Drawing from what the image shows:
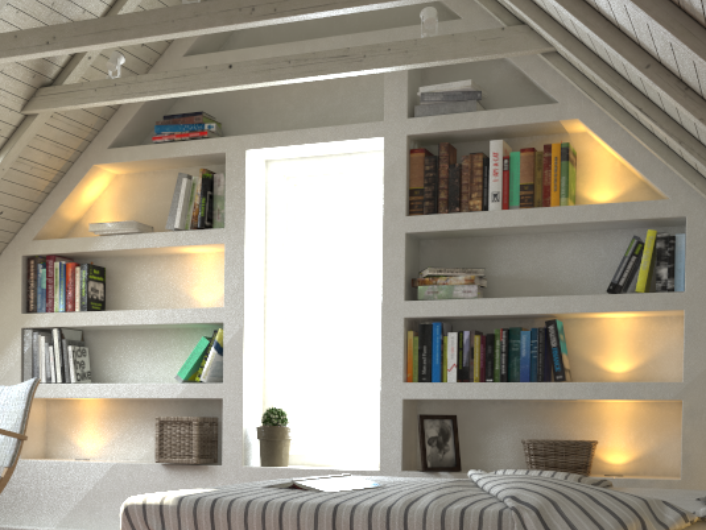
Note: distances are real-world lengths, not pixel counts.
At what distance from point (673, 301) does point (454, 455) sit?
0.98m

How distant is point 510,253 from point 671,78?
2.04 metres

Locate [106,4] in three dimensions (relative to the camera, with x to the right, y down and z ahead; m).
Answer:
(-0.96, -1.00, 4.66)

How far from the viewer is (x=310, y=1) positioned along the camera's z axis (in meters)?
3.67

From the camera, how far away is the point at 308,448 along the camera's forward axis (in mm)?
4999

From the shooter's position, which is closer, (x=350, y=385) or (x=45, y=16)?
(x=45, y=16)

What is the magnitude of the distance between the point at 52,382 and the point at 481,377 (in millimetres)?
1966

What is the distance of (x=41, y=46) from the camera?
399 centimetres

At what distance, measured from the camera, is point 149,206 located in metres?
5.32

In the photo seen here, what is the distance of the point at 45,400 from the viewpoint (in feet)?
17.7

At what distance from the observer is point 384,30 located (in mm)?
4812

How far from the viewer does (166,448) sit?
4.87m

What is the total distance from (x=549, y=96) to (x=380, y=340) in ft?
3.86

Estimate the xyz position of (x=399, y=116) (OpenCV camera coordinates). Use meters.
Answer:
(0.17, -0.57, 4.74)

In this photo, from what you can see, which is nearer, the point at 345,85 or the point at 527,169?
the point at 527,169

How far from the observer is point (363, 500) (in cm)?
277

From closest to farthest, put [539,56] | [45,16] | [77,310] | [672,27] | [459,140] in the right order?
1. [672,27]
2. [539,56]
3. [45,16]
4. [459,140]
5. [77,310]

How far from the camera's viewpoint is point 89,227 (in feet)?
17.8

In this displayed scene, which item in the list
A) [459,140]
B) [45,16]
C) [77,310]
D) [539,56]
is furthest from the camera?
[77,310]

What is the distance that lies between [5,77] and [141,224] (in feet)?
2.96

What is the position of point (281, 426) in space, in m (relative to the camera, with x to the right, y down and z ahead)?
(-0.29, 0.67, 4.80)

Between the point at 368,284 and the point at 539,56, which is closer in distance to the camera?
the point at 539,56

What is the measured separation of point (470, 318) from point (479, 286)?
128 millimetres
